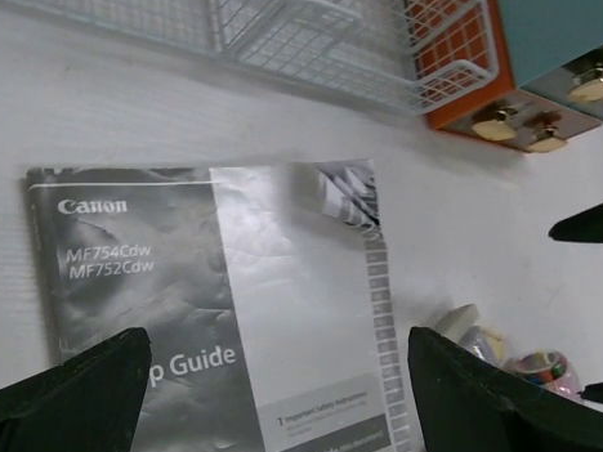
Which way, and how far, should the hand shift sideways to be centered on the teal box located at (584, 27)?
1: left by 0.192 meters 2: right by 0.192 meters
2: right by 0.192 meters
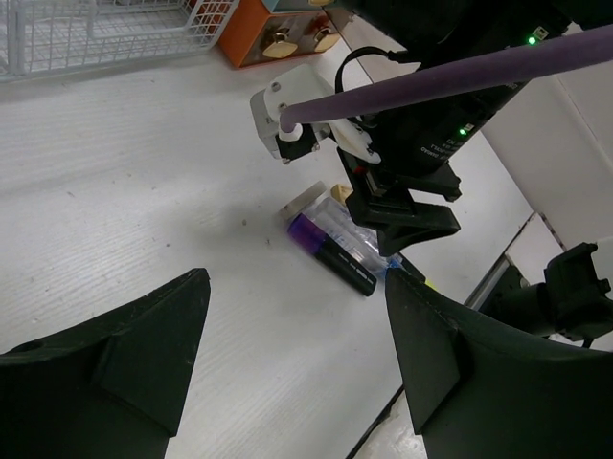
Which way, and how far, should the hand shift sideways to be centered on the brass knob located at (327, 38)?
1: right by 0.028 meters 2: left by 0.028 meters
1: right by 0.028 meters
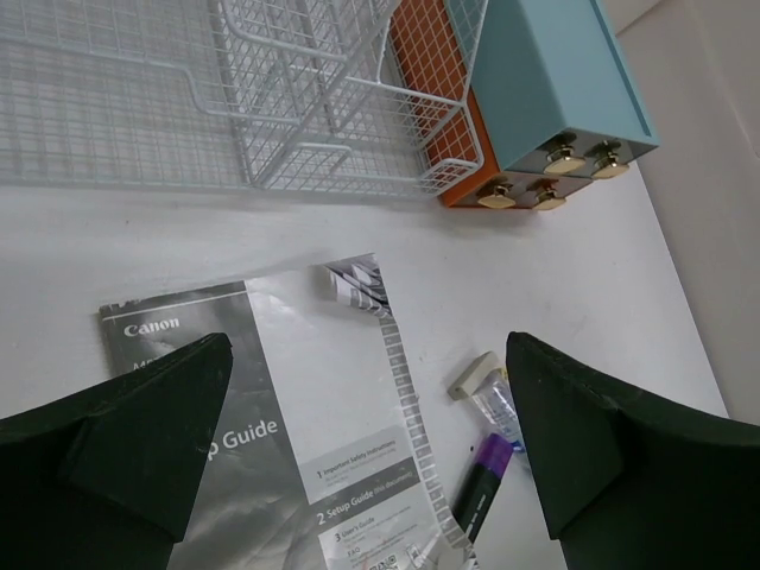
Which way, and how far, should the hand shift sideways to be centered on the teal box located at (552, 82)?
1: right by 0.139 meters 2: left by 0.139 meters
1: right by 0.139 meters
